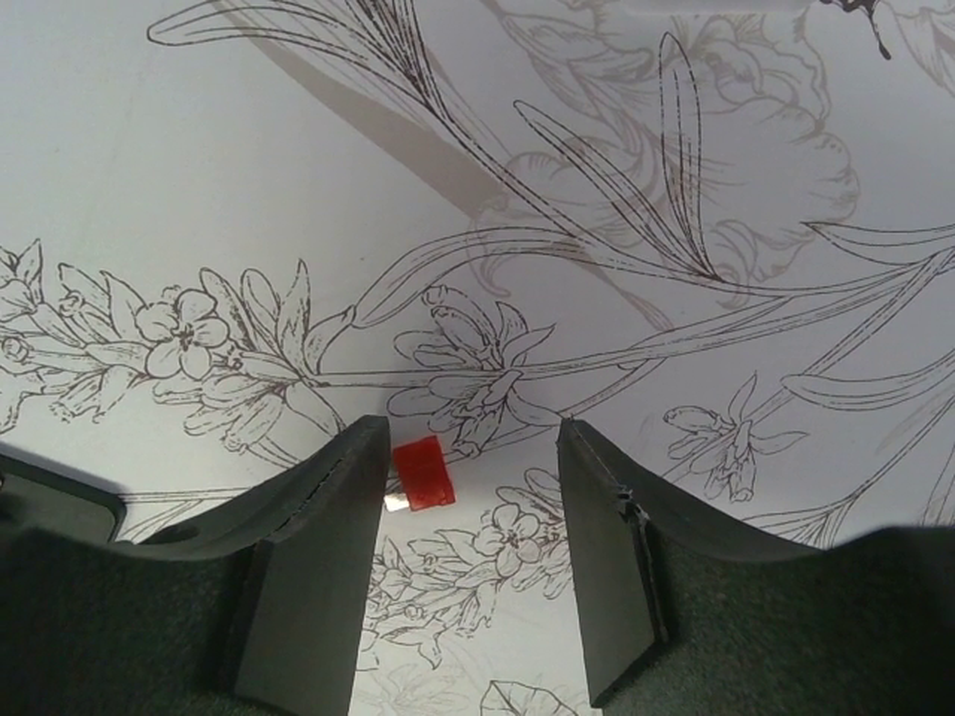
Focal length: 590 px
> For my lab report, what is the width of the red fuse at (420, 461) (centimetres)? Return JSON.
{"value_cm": 1.2}
